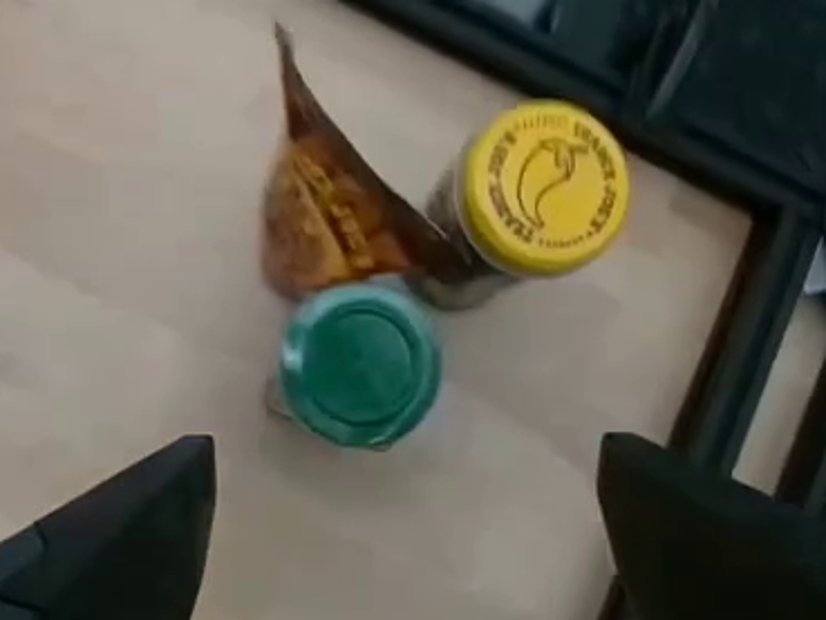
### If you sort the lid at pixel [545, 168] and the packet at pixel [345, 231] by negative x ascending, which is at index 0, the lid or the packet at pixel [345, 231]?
The lid.

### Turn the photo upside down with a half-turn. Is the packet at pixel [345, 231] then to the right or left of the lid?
Right.

